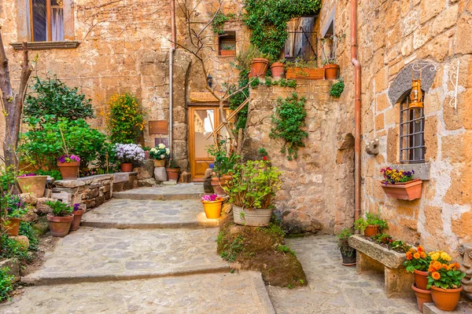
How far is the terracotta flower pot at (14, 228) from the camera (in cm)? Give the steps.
Endpoints: (13, 218), (13, 236)
Physical size ~ 21.5 cm
Size in pixels = 236 - 218 = 18 px
Focal length ~ 310 px
Distance = focal length * physical size / size in pixels = 310 * 21.5 / 18 = 370.3 cm
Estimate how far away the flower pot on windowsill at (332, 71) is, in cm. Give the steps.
Endpoints: (323, 68), (339, 68)
Physical size ~ 27.4 cm
Size in pixels = 339 - 323 = 16 px
Distance = focal length * physical size / size in pixels = 310 * 27.4 / 16 = 530.9 cm
